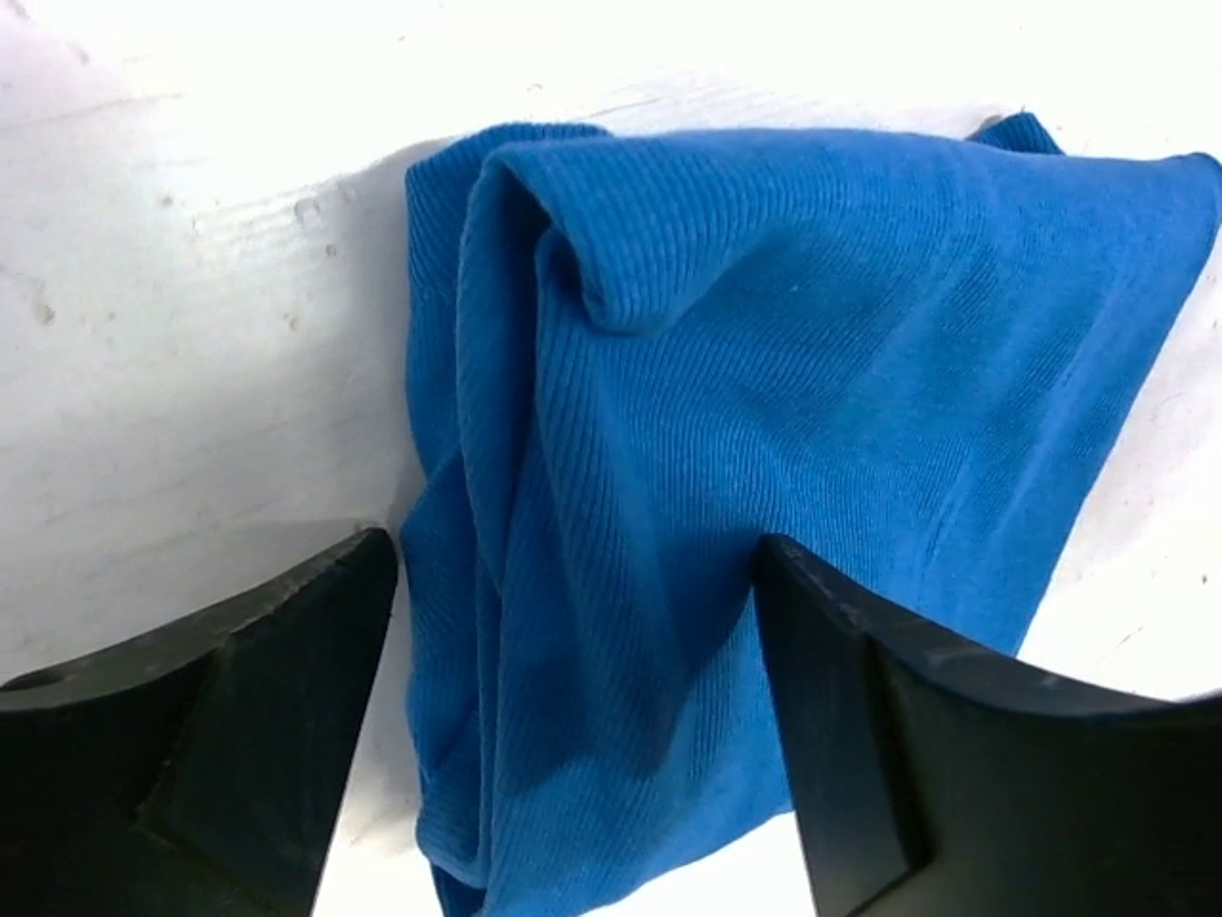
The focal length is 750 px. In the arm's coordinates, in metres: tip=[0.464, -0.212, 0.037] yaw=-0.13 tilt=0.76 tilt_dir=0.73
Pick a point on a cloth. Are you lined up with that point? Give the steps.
Cloth: pixel (867, 344)
Spot straight below the gripper: (569, 550)
Offset right in the image ≈ 0.044 m
Offset up in the image ≈ 0.041 m
Image right, in the arm's axes = (cos(yaw), sin(yaw)) = (cos(-0.13), sin(-0.13)) = (0.992, -0.130)
Image up, in the arm's axes = (-sin(yaw), cos(yaw)) = (0.130, 0.992)
Move = offset right × image right + offset up × image up = 0.044 × (0.992, -0.130) + 0.041 × (0.130, 0.992) = (0.049, 0.035) m
Target = tip + move = (0.464, -0.212) + (0.049, 0.035) = (0.513, -0.177) m
Distance to move = √(0.049² + 0.035²) = 0.060 m
Lined up (within 0.02 m)? 0.060 ≥ 0.02, so no
